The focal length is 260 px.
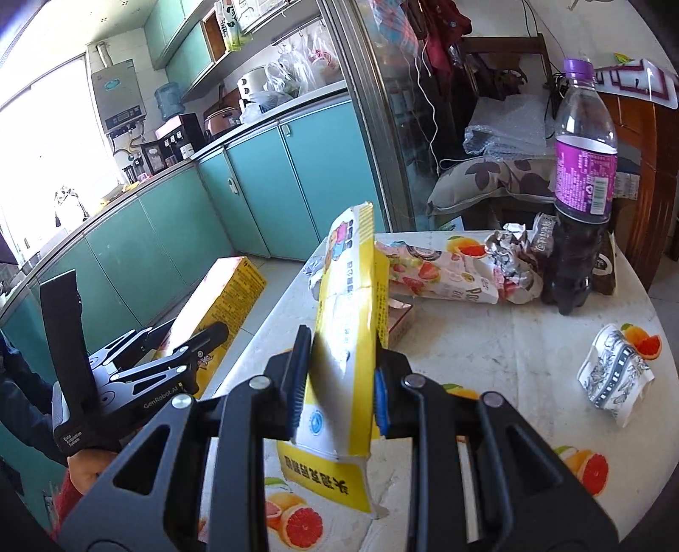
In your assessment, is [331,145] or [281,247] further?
[281,247]

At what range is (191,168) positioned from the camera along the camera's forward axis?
1359mm

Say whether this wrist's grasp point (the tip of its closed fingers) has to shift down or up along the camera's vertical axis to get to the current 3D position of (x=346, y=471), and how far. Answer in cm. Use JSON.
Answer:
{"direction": "down", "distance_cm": 3.4}

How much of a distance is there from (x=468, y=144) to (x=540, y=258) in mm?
521

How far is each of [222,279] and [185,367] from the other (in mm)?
95

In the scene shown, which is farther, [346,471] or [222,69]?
[222,69]

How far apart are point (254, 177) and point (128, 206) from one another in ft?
2.567

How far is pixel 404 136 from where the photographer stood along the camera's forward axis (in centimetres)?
54.8

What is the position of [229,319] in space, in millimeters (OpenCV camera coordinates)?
(-92, 45, 206)

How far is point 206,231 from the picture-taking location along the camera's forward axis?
1.520 meters

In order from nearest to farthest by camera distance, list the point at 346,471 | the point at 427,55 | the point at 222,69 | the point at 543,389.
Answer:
the point at 346,471 → the point at 543,389 → the point at 427,55 → the point at 222,69

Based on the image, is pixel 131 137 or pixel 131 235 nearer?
pixel 131 235

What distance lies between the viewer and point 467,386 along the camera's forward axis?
18.9 centimetres

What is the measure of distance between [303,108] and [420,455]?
0.944 m

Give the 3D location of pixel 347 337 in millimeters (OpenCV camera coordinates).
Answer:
(4, 29, 102)

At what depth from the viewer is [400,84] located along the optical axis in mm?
511

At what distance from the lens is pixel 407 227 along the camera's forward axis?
57.7 centimetres

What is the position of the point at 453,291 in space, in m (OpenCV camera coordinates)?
(0.112, 0.025, 0.235)

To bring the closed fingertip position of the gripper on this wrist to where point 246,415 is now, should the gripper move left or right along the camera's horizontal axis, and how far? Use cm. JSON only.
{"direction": "left", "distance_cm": 2.6}

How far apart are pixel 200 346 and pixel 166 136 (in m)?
1.963

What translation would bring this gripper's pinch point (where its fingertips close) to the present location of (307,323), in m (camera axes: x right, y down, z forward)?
(-0.038, 0.034, 0.185)

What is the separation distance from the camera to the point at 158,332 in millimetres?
195

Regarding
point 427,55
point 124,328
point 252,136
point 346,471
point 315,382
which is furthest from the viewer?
point 124,328

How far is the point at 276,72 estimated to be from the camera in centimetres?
96.2

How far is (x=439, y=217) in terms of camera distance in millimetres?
748

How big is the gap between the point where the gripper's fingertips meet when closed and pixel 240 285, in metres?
0.125

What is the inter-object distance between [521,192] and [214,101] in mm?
2175
